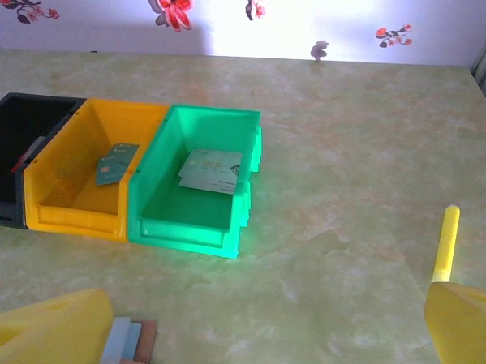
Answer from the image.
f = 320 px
Which way, right or left in the image, would the pale green card at (209, 171) be shoved if the teal card at (116, 163) were pushed straight into it?
1. right 2. left

1.

To keep a tool well away from the pale green card at (209, 171), on which side of the teal card at (116, 163) should it wait, left or right in the image?
1. left 2. right

1.

If the orange bin at (73, 214) were knocked straight sideways toward the closer of the photo's left and right edges, which edge would it head for, right or left?
1. right 2. left

2.

